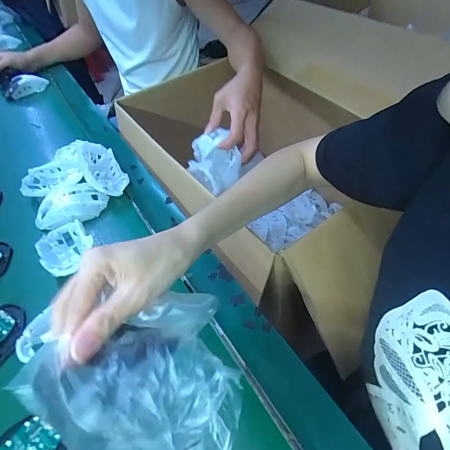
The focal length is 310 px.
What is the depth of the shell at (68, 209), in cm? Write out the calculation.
Edges: (36, 216), (109, 197)
Physical span ≈ 11.9 cm
Span in the image = √((109 - 36)² + (216 - 197)²) = 75 px
Depth = focal length × physical span / span in the image = 310 × 11.9 / 75 = 49.2 cm
